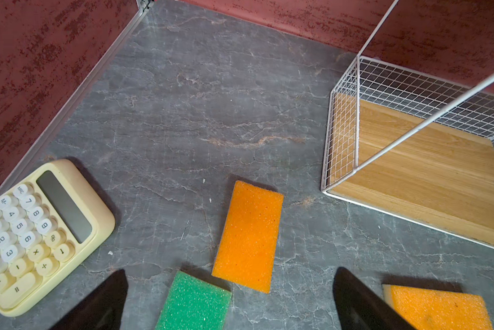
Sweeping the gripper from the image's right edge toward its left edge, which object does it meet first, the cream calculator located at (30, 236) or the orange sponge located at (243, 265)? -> The orange sponge
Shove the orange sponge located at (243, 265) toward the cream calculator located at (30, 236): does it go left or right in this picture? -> Left
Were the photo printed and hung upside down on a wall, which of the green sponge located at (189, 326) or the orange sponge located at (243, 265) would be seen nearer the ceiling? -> The green sponge
